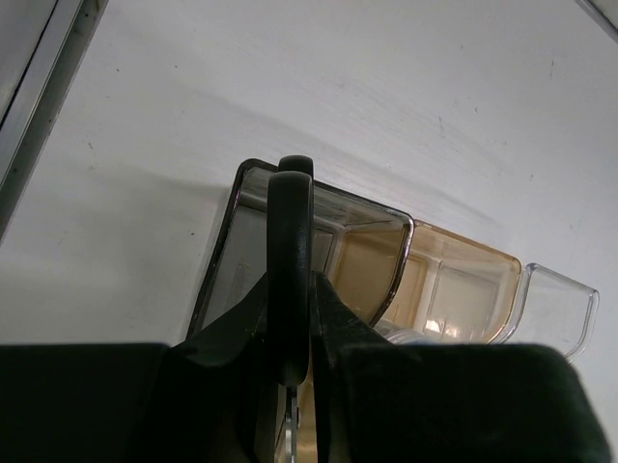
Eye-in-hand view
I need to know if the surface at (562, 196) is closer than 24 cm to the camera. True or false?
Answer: false
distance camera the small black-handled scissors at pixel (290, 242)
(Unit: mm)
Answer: 99 mm
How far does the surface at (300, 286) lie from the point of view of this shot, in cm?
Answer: 10.0 cm
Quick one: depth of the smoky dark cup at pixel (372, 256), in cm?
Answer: 19.7 cm
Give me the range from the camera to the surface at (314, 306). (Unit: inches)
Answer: 4.1 in
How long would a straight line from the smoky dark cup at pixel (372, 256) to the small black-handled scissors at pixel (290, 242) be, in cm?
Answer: 10.6 cm
